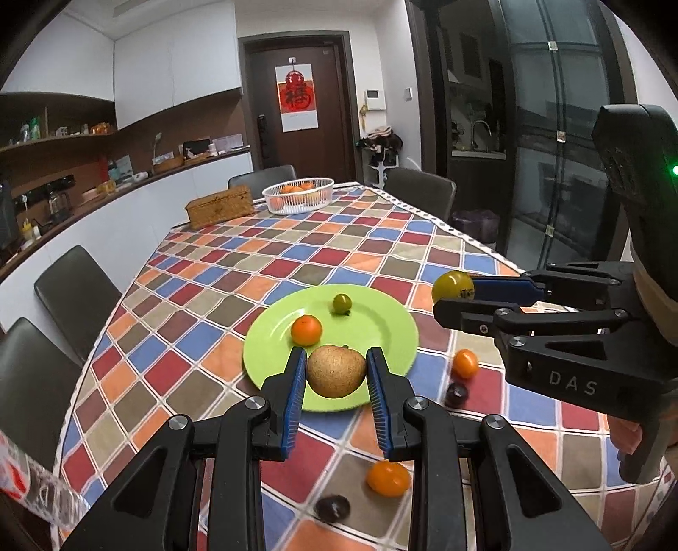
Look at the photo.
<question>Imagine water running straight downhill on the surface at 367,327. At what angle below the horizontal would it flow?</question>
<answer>around 3 deg</answer>
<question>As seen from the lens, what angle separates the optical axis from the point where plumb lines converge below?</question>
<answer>around 59 deg</answer>
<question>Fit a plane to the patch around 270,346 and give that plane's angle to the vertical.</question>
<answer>around 70 deg</answer>
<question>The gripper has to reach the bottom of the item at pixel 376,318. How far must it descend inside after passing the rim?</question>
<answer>around 0.6 inches</answer>
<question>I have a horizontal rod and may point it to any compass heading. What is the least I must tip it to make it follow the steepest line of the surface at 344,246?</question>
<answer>around 0 deg</answer>
